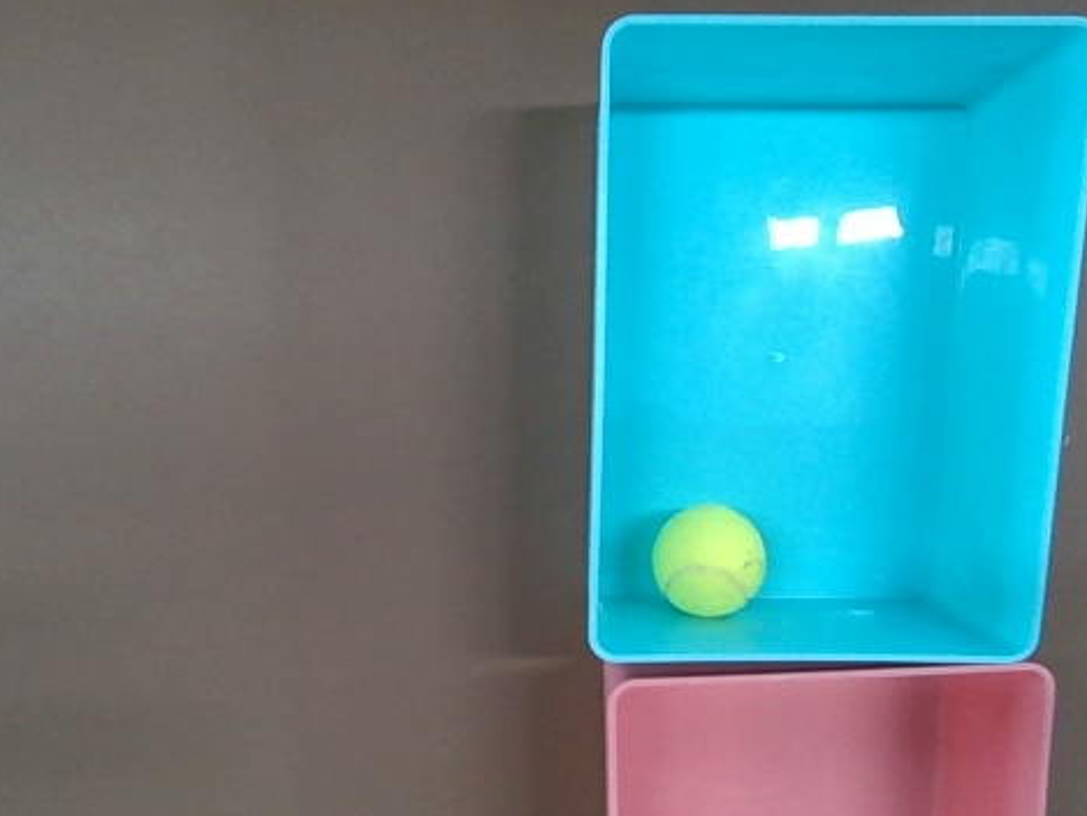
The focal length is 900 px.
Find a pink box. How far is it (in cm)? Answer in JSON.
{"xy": [879, 796], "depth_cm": 59.2}
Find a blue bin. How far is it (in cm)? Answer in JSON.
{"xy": [842, 202], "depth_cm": 53.6}
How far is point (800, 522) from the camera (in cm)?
56.6
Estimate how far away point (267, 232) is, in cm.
53.9
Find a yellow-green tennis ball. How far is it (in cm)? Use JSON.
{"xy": [708, 550], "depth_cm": 50.7}
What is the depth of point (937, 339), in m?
0.55
